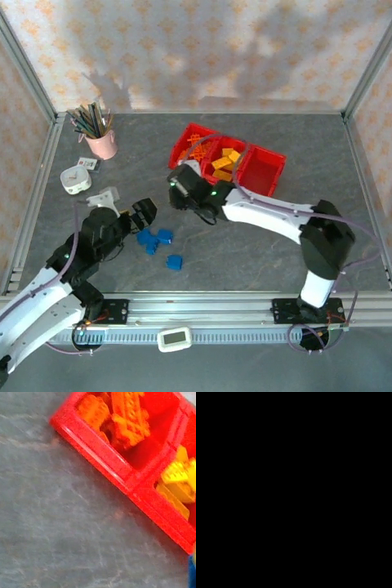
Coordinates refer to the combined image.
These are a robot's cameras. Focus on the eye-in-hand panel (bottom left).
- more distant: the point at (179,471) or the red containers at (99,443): point at (179,471)
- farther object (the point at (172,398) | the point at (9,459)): point at (172,398)
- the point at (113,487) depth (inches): 15.3
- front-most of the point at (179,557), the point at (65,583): point at (65,583)
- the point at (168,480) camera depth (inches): 15.9
